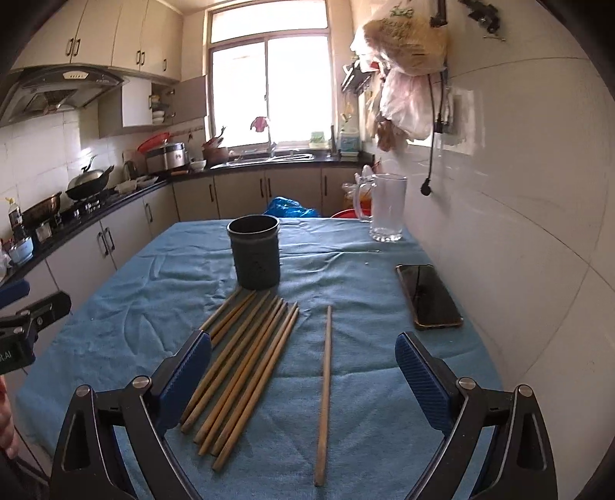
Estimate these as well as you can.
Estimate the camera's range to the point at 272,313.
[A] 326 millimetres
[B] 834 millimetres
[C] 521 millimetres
A
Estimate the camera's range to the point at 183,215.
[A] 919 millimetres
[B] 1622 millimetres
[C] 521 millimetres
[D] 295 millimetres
B
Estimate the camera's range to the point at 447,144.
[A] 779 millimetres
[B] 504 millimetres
B
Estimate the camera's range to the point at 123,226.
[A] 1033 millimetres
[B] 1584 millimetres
A
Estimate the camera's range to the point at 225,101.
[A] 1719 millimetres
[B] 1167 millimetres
A
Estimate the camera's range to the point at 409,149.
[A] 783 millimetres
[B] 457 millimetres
A
